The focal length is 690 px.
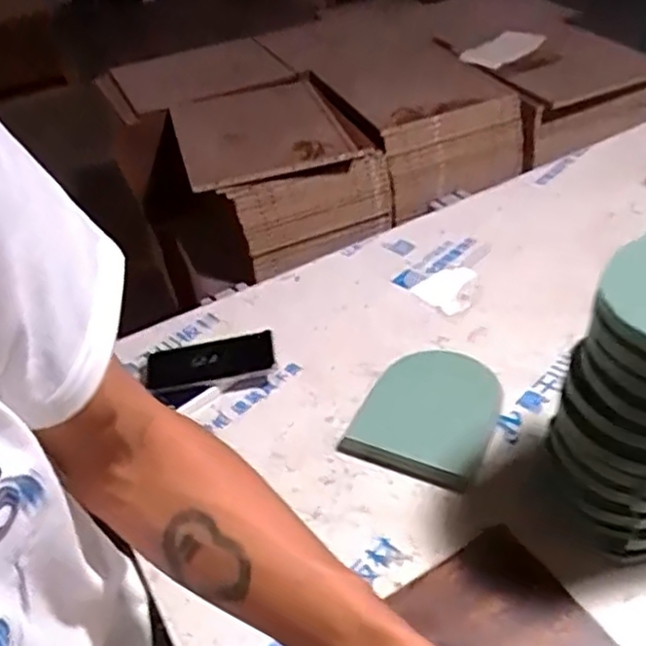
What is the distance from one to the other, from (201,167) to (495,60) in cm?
69.2

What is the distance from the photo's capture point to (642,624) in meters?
0.596

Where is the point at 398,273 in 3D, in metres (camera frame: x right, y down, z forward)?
(0.106, -0.069, 0.971)

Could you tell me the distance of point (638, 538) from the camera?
0.613 meters

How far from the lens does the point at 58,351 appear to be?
0.333 meters

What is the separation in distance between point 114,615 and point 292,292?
54.8cm

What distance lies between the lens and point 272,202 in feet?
4.476

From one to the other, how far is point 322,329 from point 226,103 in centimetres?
95.8

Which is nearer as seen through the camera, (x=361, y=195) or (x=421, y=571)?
(x=421, y=571)

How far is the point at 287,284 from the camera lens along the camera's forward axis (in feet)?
3.238

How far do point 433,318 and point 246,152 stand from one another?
75.5cm

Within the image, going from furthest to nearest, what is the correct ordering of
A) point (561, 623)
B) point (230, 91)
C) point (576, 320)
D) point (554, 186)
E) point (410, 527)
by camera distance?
point (230, 91), point (554, 186), point (576, 320), point (410, 527), point (561, 623)

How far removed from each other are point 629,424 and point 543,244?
451 mm

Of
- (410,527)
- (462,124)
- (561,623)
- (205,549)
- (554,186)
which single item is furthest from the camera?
(462,124)

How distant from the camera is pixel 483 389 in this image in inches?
31.83

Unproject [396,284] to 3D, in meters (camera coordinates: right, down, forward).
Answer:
(0.102, -0.053, 0.956)

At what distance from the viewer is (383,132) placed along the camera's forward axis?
134.5 cm

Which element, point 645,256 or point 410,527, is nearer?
point 645,256

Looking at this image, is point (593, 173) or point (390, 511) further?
point (593, 173)

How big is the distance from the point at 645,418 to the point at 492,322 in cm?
37.2

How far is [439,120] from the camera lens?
1.389 meters

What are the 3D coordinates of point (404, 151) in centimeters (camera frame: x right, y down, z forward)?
(16.1, -33.9, 136.0)

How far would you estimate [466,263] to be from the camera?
97.0 centimetres
